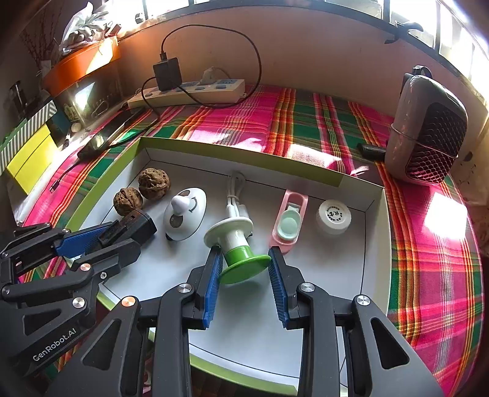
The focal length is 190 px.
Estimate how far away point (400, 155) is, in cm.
14.6
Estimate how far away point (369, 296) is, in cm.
9.3
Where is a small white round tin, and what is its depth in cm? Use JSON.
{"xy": [333, 215], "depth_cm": 12.5}
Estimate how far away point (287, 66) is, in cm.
30.7
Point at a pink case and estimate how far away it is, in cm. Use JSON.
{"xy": [290, 222], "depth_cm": 12.1}
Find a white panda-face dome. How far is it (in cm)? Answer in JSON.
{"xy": [185, 214], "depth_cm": 12.8}
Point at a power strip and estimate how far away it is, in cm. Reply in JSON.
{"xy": [189, 91], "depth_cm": 28.8}
